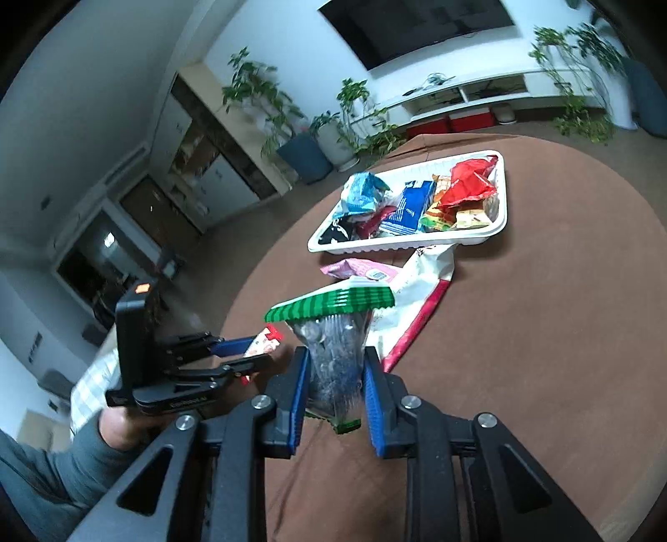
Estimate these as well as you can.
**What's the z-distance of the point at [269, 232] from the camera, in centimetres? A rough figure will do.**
It's roughly 243 cm from the lens.

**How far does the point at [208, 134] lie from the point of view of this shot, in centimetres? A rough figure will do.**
Roughly 271 cm from the viewpoint.

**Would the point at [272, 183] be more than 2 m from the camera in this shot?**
Yep.

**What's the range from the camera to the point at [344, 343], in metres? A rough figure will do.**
Roughly 0.10 m from the viewpoint.

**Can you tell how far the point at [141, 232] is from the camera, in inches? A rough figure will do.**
146 in from the camera.

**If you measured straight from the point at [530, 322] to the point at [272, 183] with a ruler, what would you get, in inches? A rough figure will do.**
Estimated: 131 in.

